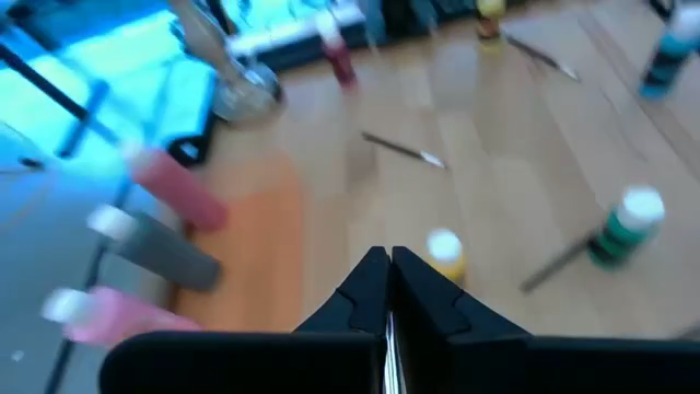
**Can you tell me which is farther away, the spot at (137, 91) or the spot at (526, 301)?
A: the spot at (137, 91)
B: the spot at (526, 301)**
A

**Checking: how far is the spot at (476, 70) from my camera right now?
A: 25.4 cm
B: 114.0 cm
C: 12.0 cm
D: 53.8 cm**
D

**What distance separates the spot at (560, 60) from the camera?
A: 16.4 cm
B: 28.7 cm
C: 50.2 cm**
C

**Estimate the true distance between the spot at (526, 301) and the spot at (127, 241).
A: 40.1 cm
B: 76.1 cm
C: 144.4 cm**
A

